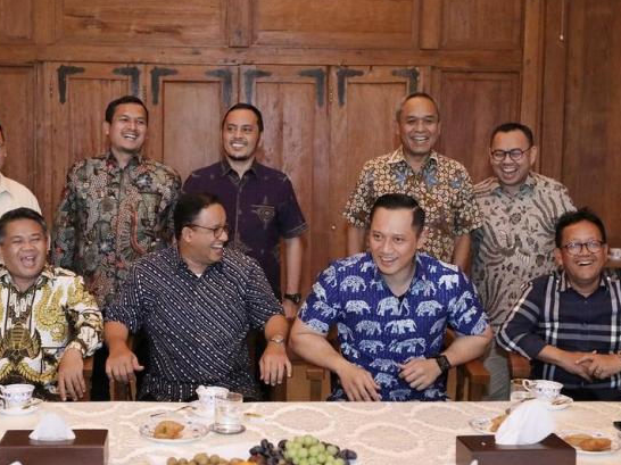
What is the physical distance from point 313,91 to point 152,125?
1096 millimetres

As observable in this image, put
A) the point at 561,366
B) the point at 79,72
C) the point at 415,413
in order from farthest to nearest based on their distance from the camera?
the point at 79,72 > the point at 561,366 > the point at 415,413

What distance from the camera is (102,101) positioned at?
5764 millimetres

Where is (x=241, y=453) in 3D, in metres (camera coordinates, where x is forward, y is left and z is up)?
(2.02, 0.16, -0.51)

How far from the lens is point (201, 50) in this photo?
5.77 meters

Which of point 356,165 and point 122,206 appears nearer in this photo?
point 122,206

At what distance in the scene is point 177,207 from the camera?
10.4 ft

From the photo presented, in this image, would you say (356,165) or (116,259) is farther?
(356,165)

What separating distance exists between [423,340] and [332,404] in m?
0.64

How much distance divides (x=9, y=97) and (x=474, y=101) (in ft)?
10.2

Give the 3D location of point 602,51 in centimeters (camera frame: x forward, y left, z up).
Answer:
(602, -196, 121)

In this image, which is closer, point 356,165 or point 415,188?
point 415,188

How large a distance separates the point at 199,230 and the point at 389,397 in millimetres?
895

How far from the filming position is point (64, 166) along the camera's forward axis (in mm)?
5802

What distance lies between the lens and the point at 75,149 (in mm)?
5784

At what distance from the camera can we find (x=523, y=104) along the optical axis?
5.96 m

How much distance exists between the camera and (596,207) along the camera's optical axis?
613 cm

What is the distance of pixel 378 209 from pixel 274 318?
0.62 metres

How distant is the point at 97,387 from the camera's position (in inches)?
138

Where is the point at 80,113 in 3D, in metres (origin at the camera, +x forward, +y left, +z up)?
(5.76, 1.53, 0.79)

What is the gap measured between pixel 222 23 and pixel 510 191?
2516mm

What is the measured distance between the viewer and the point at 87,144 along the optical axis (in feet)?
19.0

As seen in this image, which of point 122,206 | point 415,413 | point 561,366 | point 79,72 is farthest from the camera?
point 79,72
